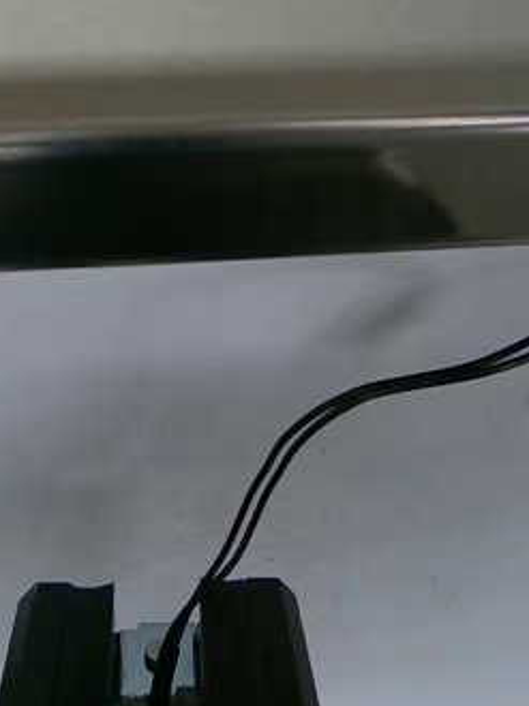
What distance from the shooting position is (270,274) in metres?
0.106

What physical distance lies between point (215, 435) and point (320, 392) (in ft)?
0.051

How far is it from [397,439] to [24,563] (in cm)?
5.7

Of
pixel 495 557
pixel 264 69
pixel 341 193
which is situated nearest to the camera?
pixel 341 193

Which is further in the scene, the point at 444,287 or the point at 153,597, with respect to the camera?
the point at 153,597

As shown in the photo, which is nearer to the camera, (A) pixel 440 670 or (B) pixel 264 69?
(B) pixel 264 69

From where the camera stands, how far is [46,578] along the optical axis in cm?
12.9

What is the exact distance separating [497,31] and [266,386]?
0.053 metres

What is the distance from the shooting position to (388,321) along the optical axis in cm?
11.3

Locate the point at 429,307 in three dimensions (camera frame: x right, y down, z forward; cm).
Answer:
(2.1, -0.6, 11.3)

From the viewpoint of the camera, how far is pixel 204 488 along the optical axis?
0.407ft

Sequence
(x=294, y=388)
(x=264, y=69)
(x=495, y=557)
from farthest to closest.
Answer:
(x=495, y=557) → (x=294, y=388) → (x=264, y=69)

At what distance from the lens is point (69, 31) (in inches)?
3.37

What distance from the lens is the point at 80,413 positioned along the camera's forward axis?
11.3 cm

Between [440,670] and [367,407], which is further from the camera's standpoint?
[440,670]

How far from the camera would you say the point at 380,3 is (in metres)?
0.090

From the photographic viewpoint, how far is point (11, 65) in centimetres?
8.7

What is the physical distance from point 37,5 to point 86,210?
3.3 centimetres

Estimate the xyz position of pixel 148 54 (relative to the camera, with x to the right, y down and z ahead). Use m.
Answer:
(-0.013, -0.033, 0.089)

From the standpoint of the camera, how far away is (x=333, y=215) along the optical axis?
7.1 centimetres

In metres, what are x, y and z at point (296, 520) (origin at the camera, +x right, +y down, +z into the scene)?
(0.004, 0.024, 0.131)

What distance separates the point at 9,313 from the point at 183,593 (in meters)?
0.057

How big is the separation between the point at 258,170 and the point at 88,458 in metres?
0.062
